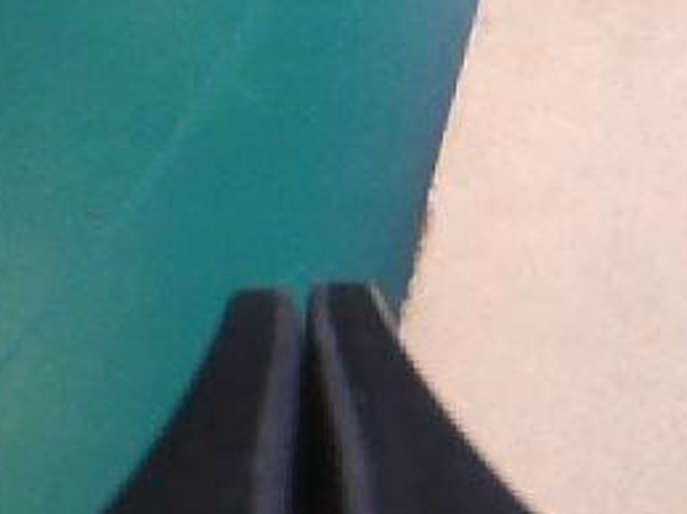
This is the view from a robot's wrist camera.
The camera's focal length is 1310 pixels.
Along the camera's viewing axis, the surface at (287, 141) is 14in out.
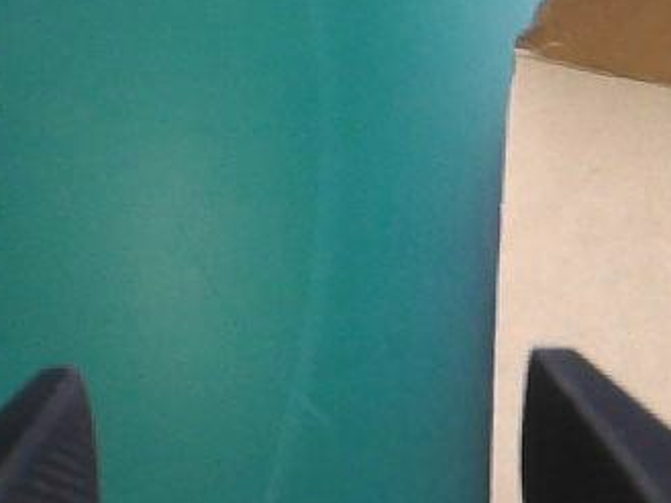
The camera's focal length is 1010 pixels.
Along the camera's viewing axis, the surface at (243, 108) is 17in out.
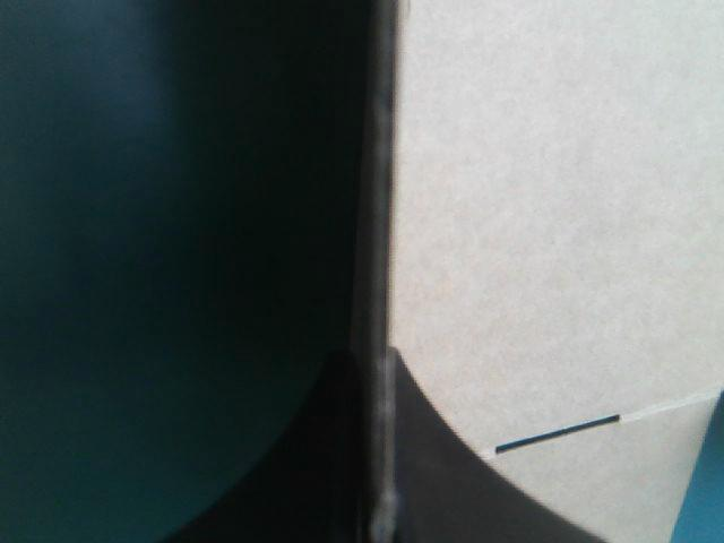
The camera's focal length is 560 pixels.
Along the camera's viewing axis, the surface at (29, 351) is 5in out.
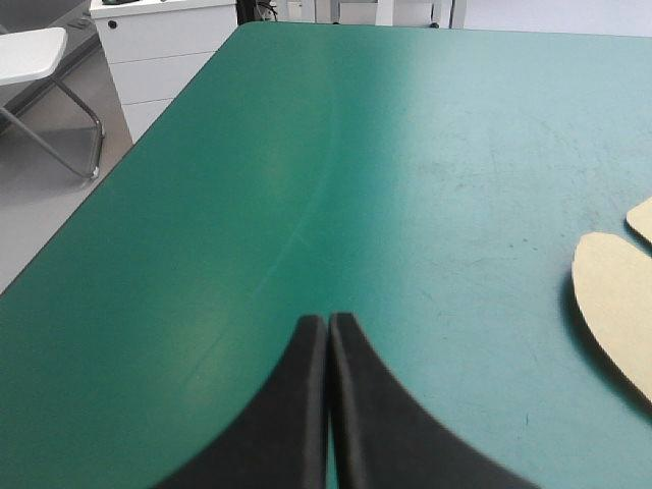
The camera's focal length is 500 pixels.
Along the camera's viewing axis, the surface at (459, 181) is 17in out.
